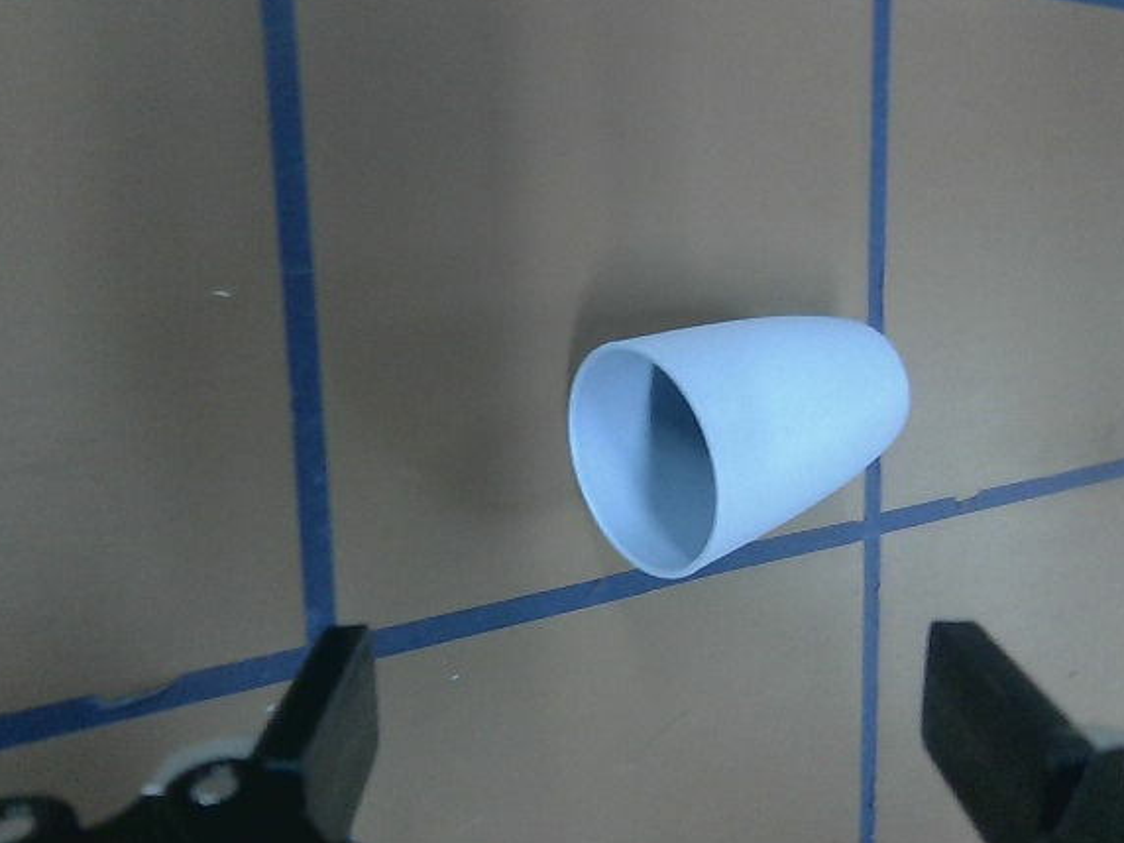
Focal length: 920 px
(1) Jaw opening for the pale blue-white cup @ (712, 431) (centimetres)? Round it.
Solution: About 7 centimetres
